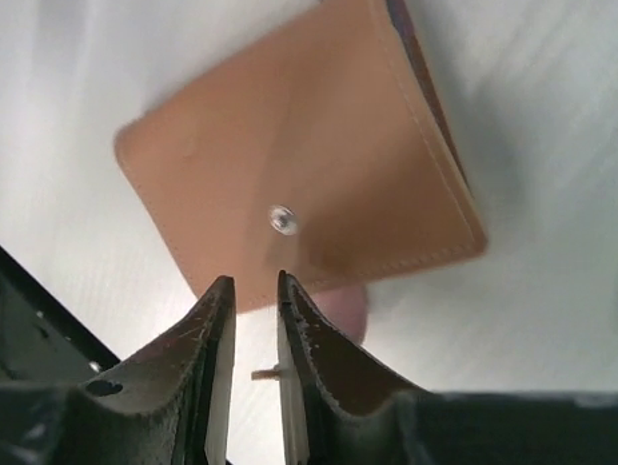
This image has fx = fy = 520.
Seen from the camera, the spot at <79, 151> lies at a depth of 0.22 meters.
For the spot at <296, 82> versus the spot at <104, 102>, closer to the camera is the spot at <296, 82>.
The camera's distance to the spot at <171, 161> is greater than its distance to the spot at <341, 218> by 0.02 meters.
The z-distance from the camera to the spot at <166, 96> is 0.18 meters.
From where the picture was taken, the spot at <487, 349> is about 0.16 meters away.
The real-world distance between the spot at <166, 96> and the spot at <171, 161> is approximately 0.03 meters.
